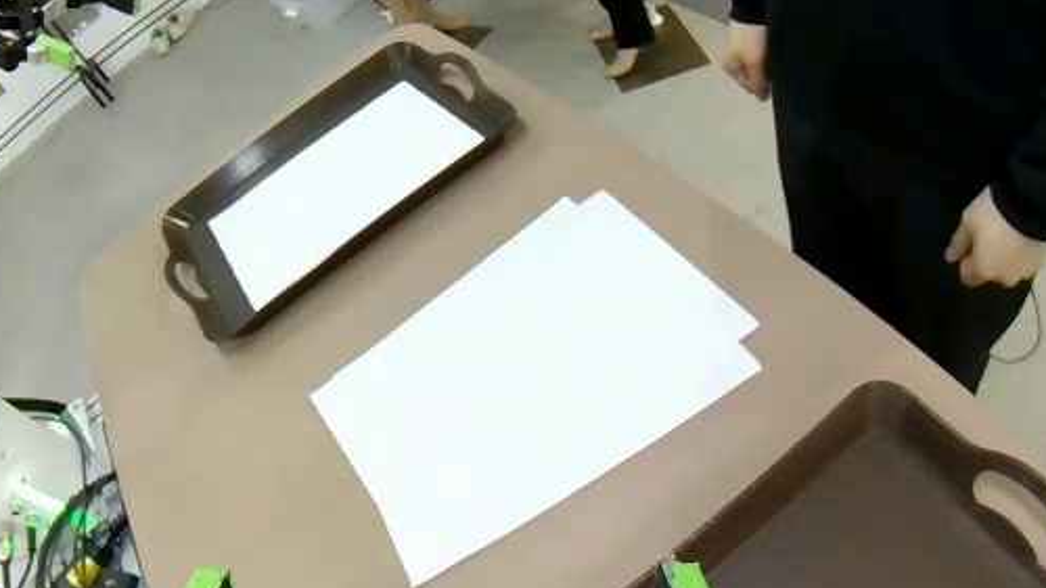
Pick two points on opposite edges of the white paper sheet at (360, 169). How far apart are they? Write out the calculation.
True size ≈ 29.8 cm
Edge pixels: (233, 266), (443, 107)
Apparent size = √((443 - 233)² + (266 - 107)²) = 263 px
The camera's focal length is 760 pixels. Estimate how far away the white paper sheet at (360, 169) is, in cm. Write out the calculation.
Distance = focal length · true size / apparent size = 760 · 29.8 / 263 = 86.1 cm
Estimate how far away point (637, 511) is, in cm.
49.1
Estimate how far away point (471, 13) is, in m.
2.662
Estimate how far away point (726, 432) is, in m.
0.496
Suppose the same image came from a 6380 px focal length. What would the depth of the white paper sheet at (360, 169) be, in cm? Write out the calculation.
Distance = focal length · true size / apparent size = 6380 · 29.8 / 263 = 722.9 cm
